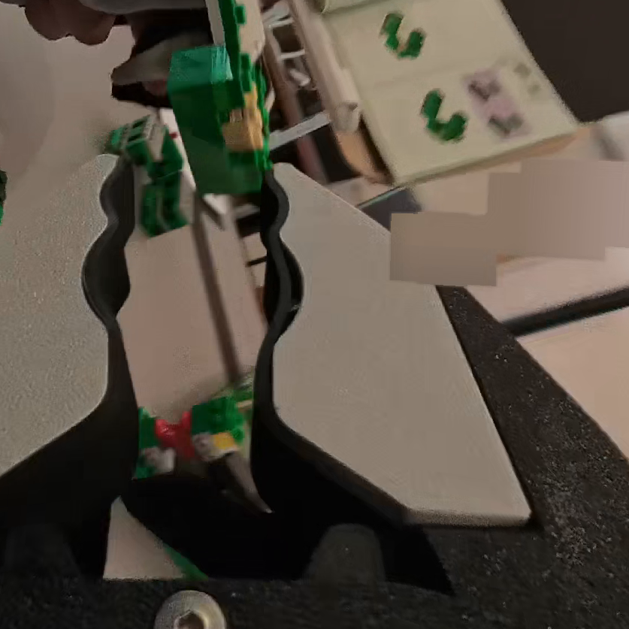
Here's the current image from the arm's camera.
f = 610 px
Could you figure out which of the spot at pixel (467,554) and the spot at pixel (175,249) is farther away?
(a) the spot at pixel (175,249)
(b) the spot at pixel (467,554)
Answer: (a)
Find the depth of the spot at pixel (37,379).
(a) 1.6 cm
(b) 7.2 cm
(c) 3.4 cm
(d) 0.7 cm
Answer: (b)
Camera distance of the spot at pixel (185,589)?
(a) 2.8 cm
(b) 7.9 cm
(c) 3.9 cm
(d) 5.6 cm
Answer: (d)
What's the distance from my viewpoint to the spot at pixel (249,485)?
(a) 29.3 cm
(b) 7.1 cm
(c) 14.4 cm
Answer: (a)
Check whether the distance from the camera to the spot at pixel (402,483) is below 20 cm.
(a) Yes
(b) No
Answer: (a)
